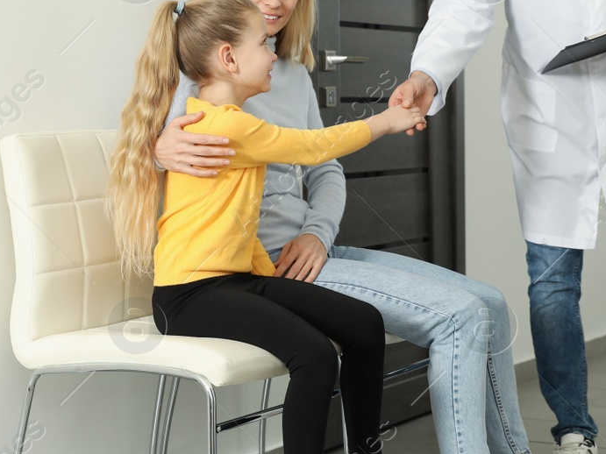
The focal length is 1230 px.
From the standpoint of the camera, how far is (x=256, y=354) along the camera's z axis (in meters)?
1.89

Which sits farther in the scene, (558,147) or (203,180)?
(558,147)

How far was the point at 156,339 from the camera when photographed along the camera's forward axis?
6.36 feet

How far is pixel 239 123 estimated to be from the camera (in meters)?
1.93

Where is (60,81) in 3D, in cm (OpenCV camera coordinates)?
(-43, -26, 219)

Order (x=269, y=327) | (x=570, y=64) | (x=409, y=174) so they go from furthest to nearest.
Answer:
(x=409, y=174)
(x=570, y=64)
(x=269, y=327)

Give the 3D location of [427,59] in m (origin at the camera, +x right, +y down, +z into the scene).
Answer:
(0.24, -0.33, 2.39)

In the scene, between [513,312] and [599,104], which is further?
[513,312]

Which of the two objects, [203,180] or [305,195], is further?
[305,195]

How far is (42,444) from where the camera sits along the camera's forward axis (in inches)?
86.1

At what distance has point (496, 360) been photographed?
7.29 ft

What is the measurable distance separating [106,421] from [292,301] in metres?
0.53

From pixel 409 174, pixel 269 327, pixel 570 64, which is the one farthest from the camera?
pixel 409 174

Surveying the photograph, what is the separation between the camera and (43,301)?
199 centimetres

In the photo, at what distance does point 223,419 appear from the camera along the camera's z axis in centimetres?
265

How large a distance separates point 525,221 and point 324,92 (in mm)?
602

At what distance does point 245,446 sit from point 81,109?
0.89 meters

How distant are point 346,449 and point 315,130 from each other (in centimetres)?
54

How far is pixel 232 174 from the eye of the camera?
1988mm

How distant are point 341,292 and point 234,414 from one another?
67 centimetres

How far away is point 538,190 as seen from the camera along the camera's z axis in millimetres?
2561

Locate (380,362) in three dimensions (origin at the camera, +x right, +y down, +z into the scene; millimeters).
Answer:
(128, 223, 2050)

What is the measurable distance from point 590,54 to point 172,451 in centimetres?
113
